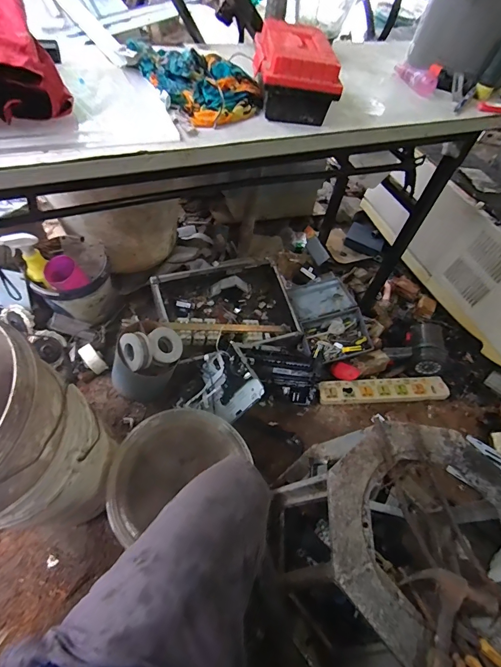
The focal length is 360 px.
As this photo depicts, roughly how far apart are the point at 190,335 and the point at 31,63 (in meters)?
0.72

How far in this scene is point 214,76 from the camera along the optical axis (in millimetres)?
614

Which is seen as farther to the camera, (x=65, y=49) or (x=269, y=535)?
(x=269, y=535)

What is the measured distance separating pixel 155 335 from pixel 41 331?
0.35m

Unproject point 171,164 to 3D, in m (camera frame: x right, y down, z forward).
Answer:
(-0.122, -0.259, 0.549)

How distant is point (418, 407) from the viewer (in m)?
1.13

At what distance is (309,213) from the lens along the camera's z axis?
5.037ft

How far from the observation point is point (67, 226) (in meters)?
1.02

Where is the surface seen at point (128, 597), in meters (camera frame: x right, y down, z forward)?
(-0.142, 0.309, 0.409)

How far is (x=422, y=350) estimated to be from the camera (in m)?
1.14

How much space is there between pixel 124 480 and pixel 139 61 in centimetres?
82.8

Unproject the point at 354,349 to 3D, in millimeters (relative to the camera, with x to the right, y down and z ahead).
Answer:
(333, 52, 1161)

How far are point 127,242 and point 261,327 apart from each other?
20.23 inches

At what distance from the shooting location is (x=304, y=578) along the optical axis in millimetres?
654

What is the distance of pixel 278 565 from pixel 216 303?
78.3cm

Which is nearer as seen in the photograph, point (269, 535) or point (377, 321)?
point (269, 535)

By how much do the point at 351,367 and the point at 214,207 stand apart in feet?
2.96

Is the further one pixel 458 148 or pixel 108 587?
pixel 458 148

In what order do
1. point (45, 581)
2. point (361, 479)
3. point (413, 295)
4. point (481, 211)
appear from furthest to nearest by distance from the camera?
1. point (413, 295)
2. point (481, 211)
3. point (45, 581)
4. point (361, 479)

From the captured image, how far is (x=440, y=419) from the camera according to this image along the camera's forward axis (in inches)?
44.14

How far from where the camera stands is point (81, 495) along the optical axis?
0.70m

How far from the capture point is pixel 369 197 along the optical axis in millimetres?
1532

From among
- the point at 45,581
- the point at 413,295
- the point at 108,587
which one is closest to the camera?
the point at 108,587
